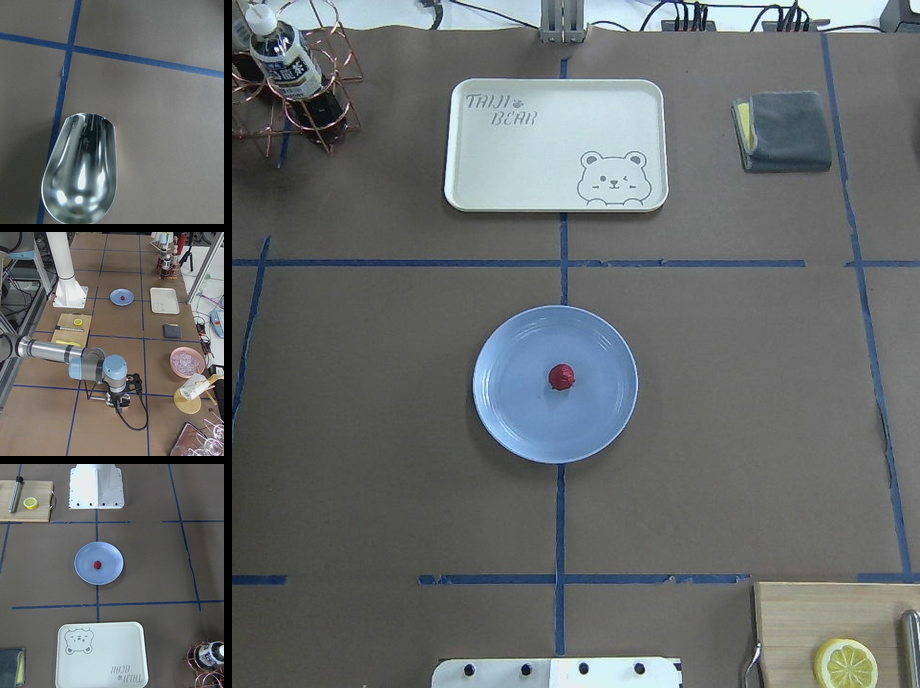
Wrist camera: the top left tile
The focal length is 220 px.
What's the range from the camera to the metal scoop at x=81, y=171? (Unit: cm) About 30.6 centimeters from the camera.
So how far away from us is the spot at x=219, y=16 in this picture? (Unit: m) Approximately 0.349 meters.
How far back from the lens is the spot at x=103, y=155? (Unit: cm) About 31.2 centimeters.
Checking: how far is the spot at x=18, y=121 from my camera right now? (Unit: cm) I'd say 33.1 centimeters.
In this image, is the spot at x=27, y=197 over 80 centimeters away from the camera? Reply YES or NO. NO
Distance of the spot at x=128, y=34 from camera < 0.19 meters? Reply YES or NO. NO
